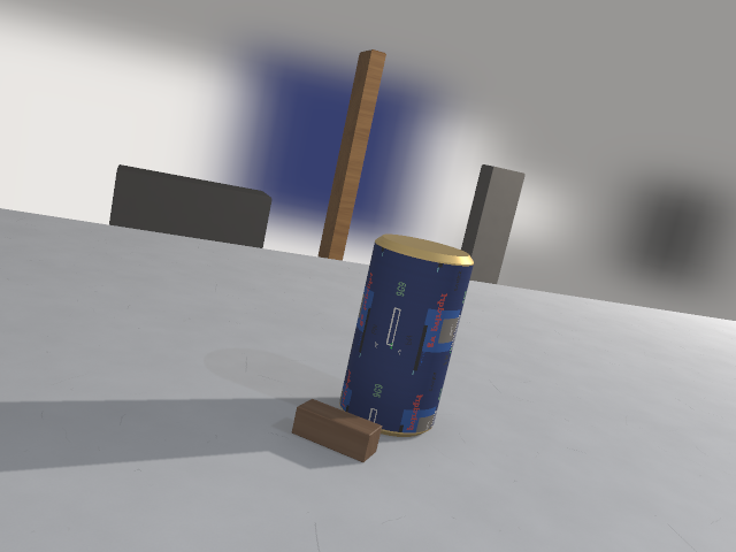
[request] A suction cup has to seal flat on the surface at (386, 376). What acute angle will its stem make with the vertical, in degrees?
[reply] approximately 90°
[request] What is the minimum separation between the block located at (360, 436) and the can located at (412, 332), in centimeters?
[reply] approximately 2.2 cm
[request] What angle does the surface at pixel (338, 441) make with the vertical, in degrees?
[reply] approximately 0°
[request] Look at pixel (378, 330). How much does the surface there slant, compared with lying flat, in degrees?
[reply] approximately 90°
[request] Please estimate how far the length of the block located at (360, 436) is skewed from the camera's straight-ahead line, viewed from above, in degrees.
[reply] approximately 68°
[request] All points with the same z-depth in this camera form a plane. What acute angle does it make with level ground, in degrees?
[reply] approximately 79°
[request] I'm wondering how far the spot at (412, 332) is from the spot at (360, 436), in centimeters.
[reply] approximately 7.1 cm
